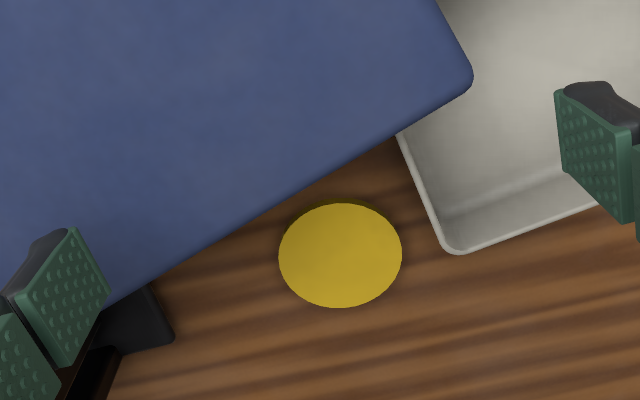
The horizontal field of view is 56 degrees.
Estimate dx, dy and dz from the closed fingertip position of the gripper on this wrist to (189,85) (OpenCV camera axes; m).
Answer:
(-0.038, -0.034, 0.009)

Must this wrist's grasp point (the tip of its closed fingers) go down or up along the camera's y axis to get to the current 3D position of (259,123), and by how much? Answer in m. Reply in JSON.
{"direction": "up", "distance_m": 0.023}

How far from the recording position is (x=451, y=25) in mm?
245

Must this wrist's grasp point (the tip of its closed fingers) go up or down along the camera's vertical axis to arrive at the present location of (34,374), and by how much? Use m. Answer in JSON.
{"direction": "down", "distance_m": 0.041}

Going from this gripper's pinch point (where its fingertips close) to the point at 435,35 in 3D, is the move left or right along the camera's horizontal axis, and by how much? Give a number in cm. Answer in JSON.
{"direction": "right", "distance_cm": 3.5}

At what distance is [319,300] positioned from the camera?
302 millimetres

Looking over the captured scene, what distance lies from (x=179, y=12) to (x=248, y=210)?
6.7cm

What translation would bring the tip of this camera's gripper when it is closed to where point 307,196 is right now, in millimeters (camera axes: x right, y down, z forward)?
(-5, -1, 109)

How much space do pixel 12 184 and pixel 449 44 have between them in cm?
14.6

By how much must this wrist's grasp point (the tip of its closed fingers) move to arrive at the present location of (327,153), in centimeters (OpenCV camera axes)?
(0.3, -1.4, 1.9)

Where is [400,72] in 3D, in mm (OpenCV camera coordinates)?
(24, -38, 179)

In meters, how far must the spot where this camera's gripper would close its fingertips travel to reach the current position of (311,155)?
0.024

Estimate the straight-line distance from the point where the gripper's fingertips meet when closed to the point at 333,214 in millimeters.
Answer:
108

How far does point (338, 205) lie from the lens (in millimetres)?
278

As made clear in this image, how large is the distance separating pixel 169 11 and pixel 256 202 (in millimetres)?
66

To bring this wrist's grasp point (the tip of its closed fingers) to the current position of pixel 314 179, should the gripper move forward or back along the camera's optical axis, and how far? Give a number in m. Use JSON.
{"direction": "forward", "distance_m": 0.025}

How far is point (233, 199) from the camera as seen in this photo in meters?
0.199

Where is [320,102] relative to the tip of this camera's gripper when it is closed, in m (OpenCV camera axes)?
(0.001, -0.029, 0.012)

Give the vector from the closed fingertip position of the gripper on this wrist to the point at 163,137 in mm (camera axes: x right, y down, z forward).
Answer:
(-48, -19, 17)

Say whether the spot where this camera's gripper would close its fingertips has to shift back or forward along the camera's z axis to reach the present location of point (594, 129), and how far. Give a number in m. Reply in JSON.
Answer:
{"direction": "back", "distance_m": 0.033}
